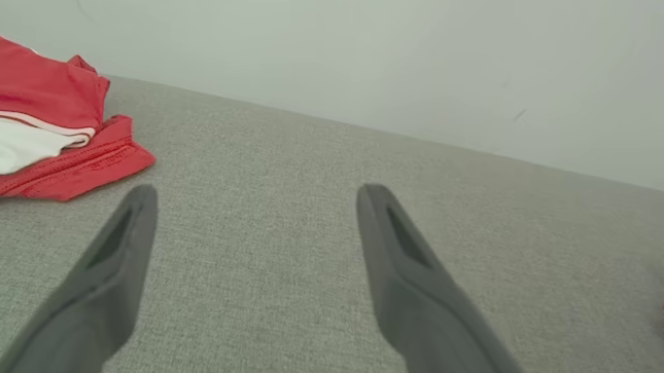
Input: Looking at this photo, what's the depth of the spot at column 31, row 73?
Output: The depth is 13.0 inches.
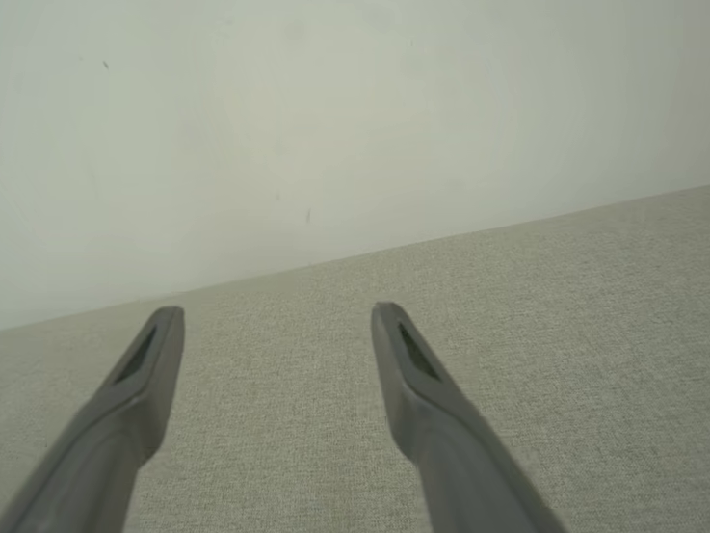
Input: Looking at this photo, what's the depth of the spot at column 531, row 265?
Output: The depth is 14.6 inches.
